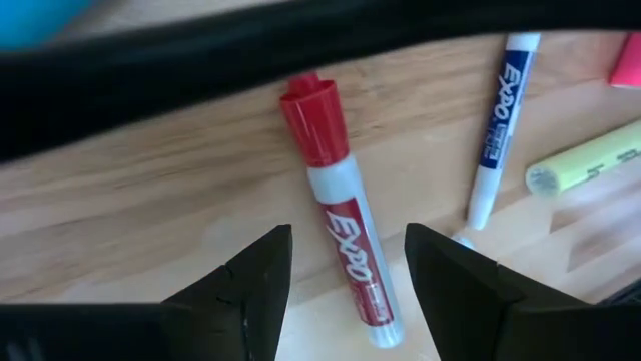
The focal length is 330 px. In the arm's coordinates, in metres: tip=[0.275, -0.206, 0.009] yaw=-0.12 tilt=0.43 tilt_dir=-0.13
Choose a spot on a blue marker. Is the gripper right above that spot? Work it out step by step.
Blue marker: at (500, 126)
Going straight down, the gripper lands at: (345, 233)
Gap right in the image ≈ 0.076 m
Gap up in the image ≈ 0.030 m
Image right, in the arm's axes = (cos(yaw), sin(yaw)) = (cos(-0.12), sin(-0.12)) = (0.993, -0.120)
Image up, in the arm's axes = (-sin(yaw), cos(yaw)) = (0.120, 0.993)
Move = gap right × image right + gap up × image up = 0.076 × (0.993, -0.120) + 0.030 × (0.120, 0.993) = (0.079, 0.021) m
New position = tip + move = (0.275, -0.206) + (0.079, 0.021) = (0.354, -0.185) m
Length of the move = √(0.079² + 0.021²) = 0.082 m
Lined up (within 0.02 m)? 0.082 ≥ 0.02, so no
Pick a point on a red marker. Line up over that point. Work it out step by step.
Red marker: at (339, 205)
Going straight down, the gripper lands at: (345, 233)
Gap right in the image ≈ -0.003 m
Gap up in the image ≈ 0.012 m
Image right, in the arm's axes = (cos(yaw), sin(yaw)) = (cos(-0.12), sin(-0.12)) = (0.993, -0.120)
Image up, in the arm's axes = (-sin(yaw), cos(yaw)) = (0.120, 0.993)
Move = gap right × image right + gap up × image up = -0.003 × (0.993, -0.120) + 0.012 × (0.120, 0.993) = (-0.002, 0.012) m
New position = tip + move = (0.275, -0.206) + (-0.002, 0.012) = (0.273, -0.194) m
Length of the move = √((-0.002)² + 0.012²) = 0.012 m
Lined up already (within 0.02 m)? 0.012 < 0.02, so yes
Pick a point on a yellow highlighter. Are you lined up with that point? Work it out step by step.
Yellow highlighter: at (587, 159)
Going straight down, the gripper lands at: (345, 233)
Gap right in the image ≈ 0.131 m
Gap up in the image ≈ 0.012 m
Image right, in the arm's axes = (cos(yaw), sin(yaw)) = (cos(-0.12), sin(-0.12)) = (0.993, -0.120)
Image up, in the arm's axes = (-sin(yaw), cos(yaw)) = (0.120, 0.993)
Move = gap right × image right + gap up × image up = 0.131 × (0.993, -0.120) + 0.012 × (0.120, 0.993) = (0.132, -0.004) m
New position = tip + move = (0.275, -0.206) + (0.132, -0.004) = (0.407, -0.210) m
Length of the move = √(0.132² + (-0.004)²) = 0.132 m
Lined up (within 0.02 m)? 0.132 ≥ 0.02, so no
